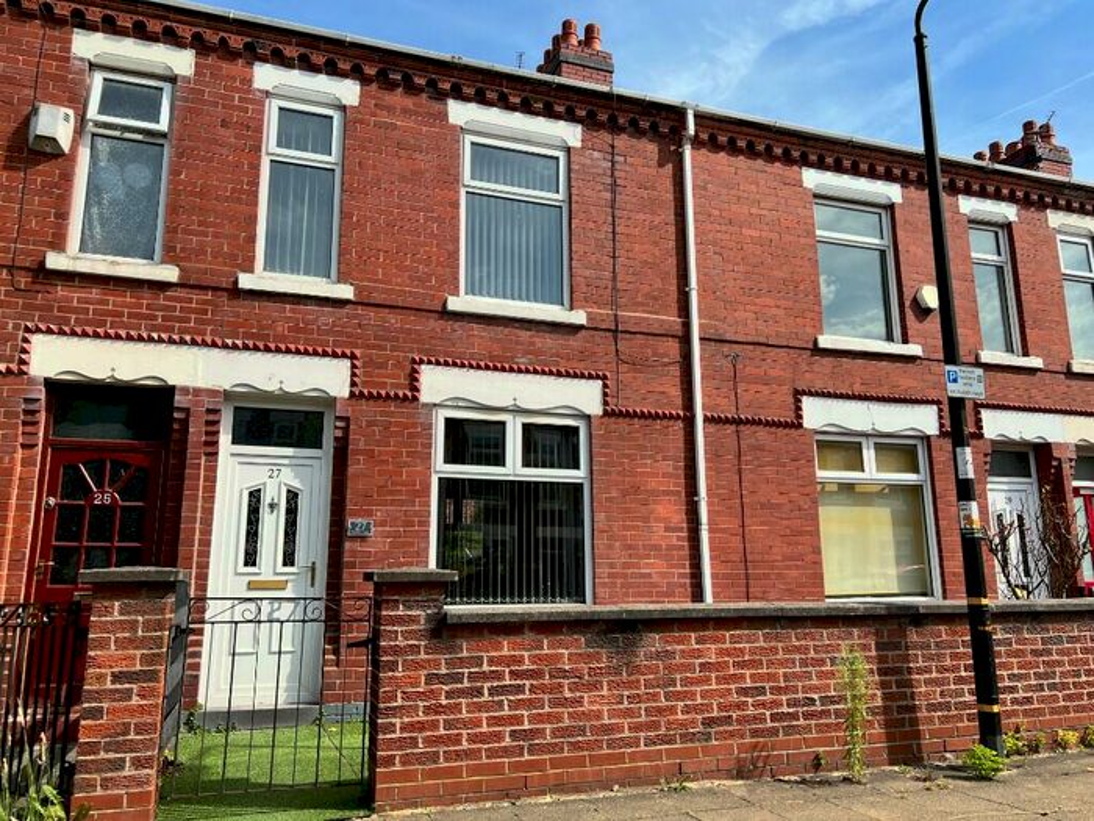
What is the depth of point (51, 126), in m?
6.43
